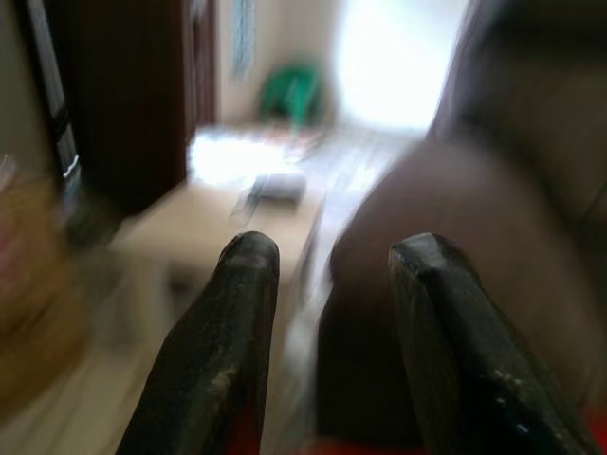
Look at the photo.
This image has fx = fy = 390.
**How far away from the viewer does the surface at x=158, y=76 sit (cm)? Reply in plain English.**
The surface at x=158, y=76 is at a depth of 85 cm.

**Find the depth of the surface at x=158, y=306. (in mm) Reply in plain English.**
Along the camera's viewing axis, the surface at x=158, y=306 is 786 mm out.

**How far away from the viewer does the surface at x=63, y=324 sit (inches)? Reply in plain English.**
Measured from the camera, the surface at x=63, y=324 is 30 in away.

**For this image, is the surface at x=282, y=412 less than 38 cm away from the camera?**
Nope

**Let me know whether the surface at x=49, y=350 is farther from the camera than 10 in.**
Yep

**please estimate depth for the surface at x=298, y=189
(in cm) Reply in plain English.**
The surface at x=298, y=189 sits 90 cm from the camera.

